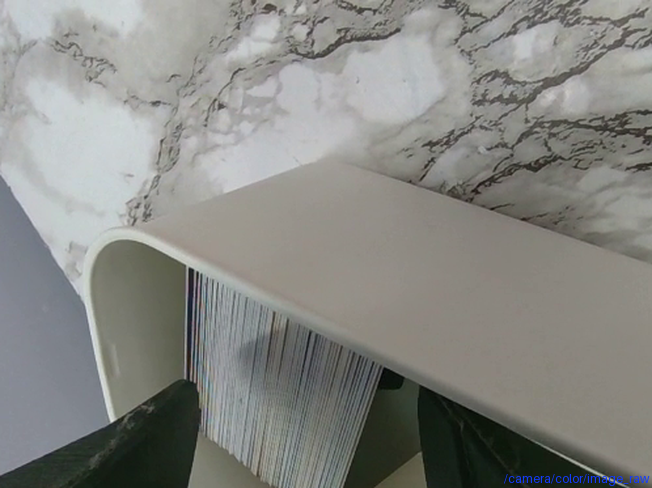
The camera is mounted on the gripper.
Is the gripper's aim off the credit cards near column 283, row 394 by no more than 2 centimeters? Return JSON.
{"result": true}
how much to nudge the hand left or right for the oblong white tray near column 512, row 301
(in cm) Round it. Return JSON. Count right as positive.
{"right_cm": 4}
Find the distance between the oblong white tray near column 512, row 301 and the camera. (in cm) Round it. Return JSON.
{"result_cm": 11}
